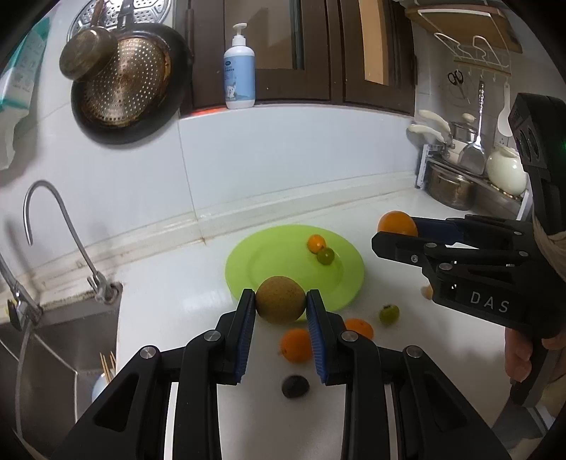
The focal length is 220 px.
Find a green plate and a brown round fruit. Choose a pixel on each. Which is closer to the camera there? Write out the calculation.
Green plate: pixel (336, 289), depth ≈ 29.6 cm
Brown round fruit: pixel (281, 300), depth ≈ 10.8 cm
Comparison: 10.8 < 29.6
Closer to the camera: brown round fruit
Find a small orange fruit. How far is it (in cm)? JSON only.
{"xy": [316, 242], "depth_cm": 36.3}
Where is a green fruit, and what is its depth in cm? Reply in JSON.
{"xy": [389, 314], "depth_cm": 24.2}
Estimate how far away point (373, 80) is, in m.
0.472
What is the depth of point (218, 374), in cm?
6.1
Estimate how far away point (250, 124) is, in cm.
36.3
